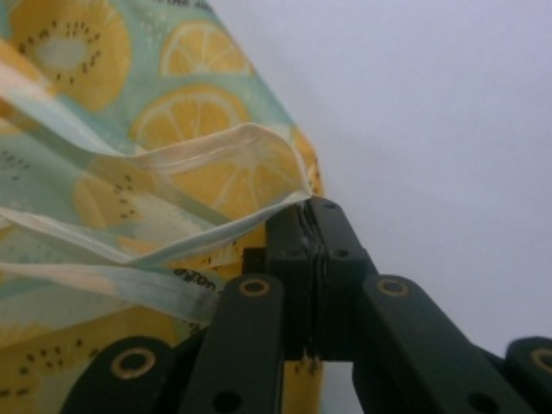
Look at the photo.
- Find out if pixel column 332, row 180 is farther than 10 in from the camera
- No.
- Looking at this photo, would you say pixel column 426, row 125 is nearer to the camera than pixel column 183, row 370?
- No.
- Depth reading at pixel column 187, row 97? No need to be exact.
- I'd say 6 in.
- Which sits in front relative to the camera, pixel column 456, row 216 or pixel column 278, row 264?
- Pixel column 278, row 264 is closer to the camera.
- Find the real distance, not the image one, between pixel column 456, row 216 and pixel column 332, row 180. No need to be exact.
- Just about 2 in.
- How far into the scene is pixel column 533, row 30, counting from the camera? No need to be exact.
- 7 in, roughly.
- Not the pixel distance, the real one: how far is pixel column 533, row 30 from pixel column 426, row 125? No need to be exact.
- Estimated: 3 in.
